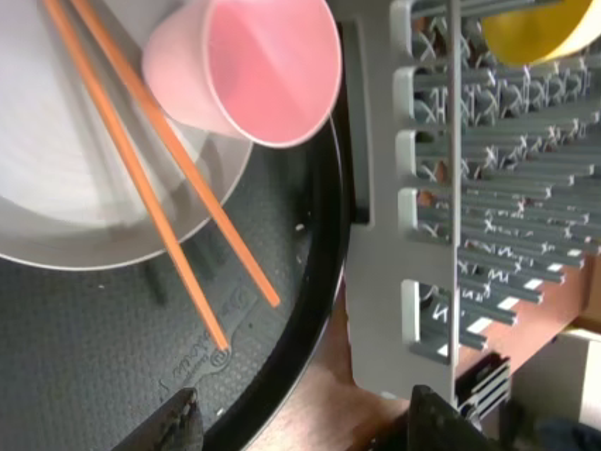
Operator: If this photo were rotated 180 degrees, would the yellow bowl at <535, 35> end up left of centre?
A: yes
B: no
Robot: A
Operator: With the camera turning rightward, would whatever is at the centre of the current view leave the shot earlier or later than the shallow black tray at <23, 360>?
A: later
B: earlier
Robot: A
